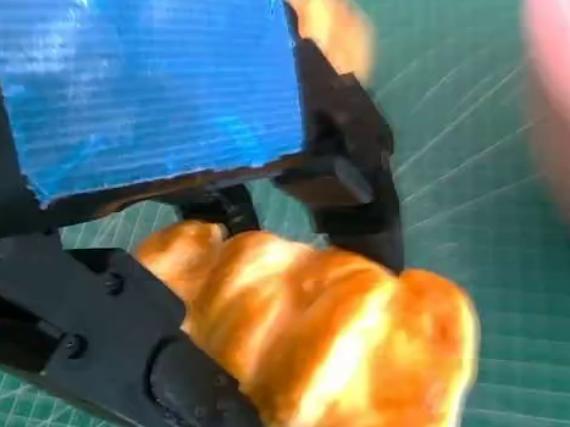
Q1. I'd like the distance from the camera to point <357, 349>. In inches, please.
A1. Depth: 4.2 in.

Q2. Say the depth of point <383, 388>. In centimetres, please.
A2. Close to 10.6 cm.

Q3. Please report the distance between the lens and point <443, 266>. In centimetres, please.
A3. Depth: 21.7 cm.

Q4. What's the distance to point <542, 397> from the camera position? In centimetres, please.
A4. It's roughly 18.1 cm from the lens.

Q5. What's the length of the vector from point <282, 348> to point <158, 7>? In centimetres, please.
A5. They're about 7.5 cm apart.

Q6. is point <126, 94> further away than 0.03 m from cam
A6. Yes

